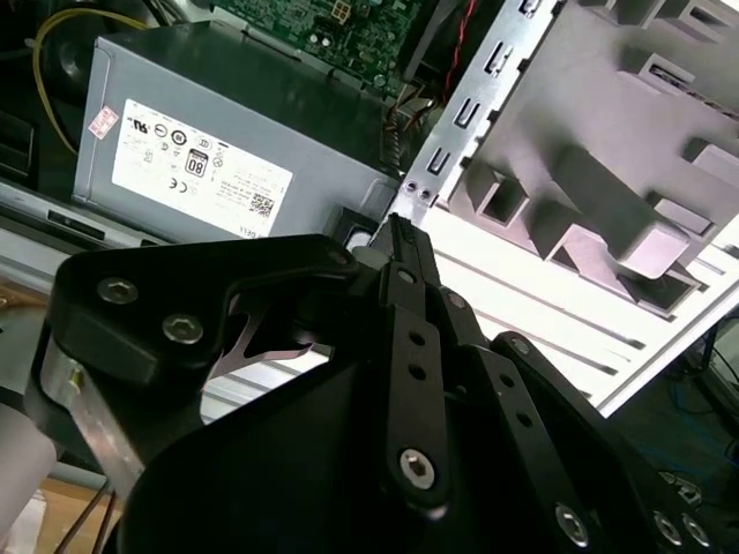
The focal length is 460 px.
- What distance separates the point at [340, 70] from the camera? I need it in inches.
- In camera coordinates, the point at [340, 70] has a depth of 12.8 in.
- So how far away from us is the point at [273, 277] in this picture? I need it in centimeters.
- The z-distance from the camera to the point at [273, 277] is 9.8 cm.
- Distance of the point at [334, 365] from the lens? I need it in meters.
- From the lens, the point at [334, 365] is about 0.089 m away.
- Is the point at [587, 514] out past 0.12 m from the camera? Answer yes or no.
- no
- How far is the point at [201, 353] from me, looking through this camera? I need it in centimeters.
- The range from the camera to the point at [201, 353] is 7.3 cm.
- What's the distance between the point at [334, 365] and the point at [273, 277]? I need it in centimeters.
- The point at [273, 277] lies at a distance from the point at [334, 365] of about 2.4 cm.
